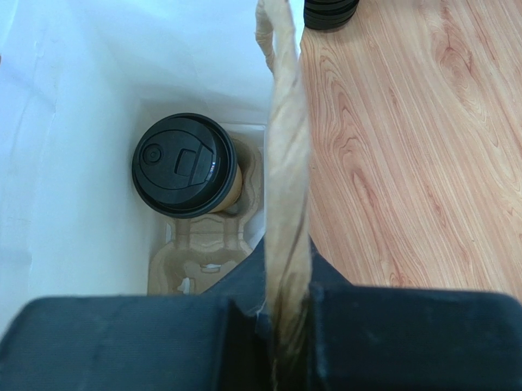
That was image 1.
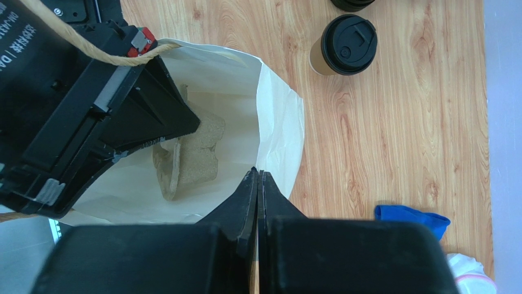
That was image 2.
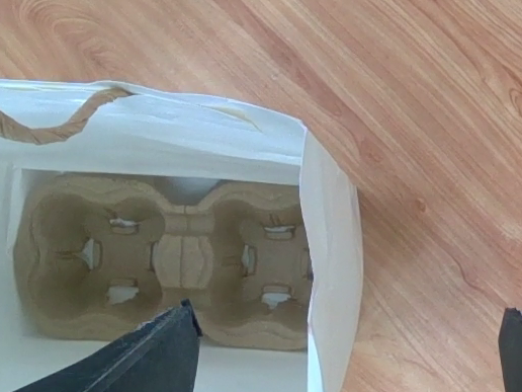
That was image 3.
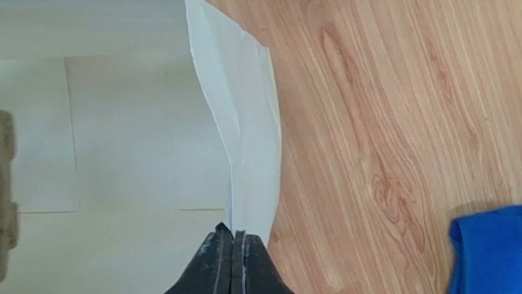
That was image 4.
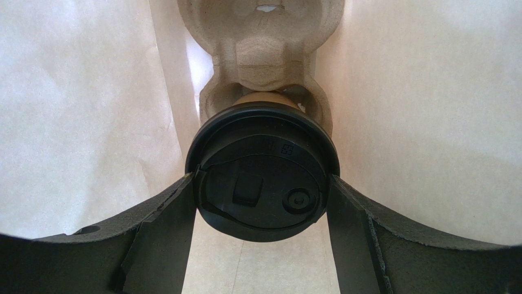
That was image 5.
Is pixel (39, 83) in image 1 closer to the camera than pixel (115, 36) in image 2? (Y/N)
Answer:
N
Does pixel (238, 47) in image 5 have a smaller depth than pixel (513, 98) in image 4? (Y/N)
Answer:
Y
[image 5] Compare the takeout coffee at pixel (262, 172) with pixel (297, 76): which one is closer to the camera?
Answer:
the takeout coffee at pixel (262, 172)
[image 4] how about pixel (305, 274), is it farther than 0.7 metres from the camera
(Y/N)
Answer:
N
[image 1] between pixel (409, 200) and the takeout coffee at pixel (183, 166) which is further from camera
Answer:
pixel (409, 200)
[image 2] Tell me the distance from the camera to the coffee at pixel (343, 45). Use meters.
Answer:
0.383 metres
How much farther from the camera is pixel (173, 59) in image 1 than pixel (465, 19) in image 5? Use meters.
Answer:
0.092 metres
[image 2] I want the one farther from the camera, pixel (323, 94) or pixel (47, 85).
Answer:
pixel (323, 94)
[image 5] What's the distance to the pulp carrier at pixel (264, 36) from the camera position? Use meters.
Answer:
0.179 metres
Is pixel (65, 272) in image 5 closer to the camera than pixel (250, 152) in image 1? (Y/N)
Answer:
Y
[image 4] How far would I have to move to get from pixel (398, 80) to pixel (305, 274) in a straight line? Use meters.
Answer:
0.178 metres
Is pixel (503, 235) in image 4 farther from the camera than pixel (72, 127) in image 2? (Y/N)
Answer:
Y
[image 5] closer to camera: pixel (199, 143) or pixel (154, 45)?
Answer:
pixel (199, 143)
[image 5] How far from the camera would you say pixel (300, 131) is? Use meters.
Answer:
0.137 metres
